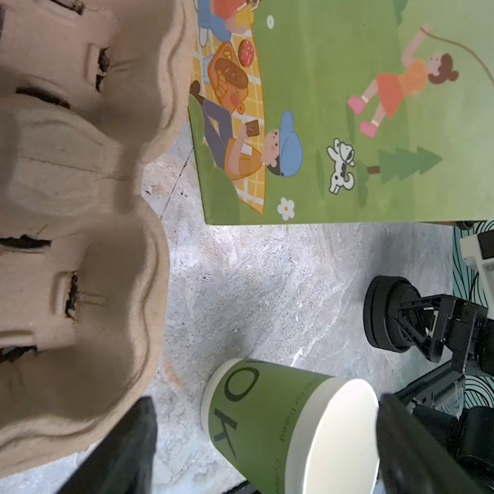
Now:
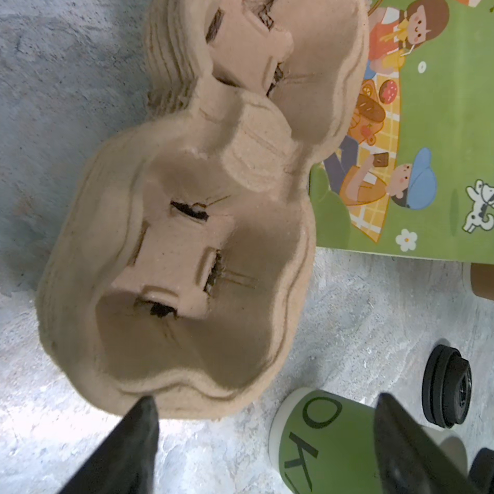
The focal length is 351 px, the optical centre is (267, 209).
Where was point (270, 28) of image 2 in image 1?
[81, 11]
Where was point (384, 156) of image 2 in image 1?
[254, 124]
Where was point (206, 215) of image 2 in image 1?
[46, 241]
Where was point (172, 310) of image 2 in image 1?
[30, 348]
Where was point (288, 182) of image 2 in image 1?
[122, 190]
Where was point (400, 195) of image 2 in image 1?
[273, 163]
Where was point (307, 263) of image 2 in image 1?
[164, 266]
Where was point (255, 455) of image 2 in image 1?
[187, 437]
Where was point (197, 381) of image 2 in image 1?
[42, 427]
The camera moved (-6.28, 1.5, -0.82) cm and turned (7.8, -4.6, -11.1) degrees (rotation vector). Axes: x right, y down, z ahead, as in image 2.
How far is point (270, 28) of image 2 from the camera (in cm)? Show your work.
Match in image 1: (81, 11)
Lens distortion: small, but non-square pixels can throw off triangulation
Depth ~ 20.3 cm
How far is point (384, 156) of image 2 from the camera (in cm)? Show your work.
Match in image 1: (254, 124)
Lens distortion: small, but non-square pixels can throw off triangulation
Depth ~ 24.0 cm
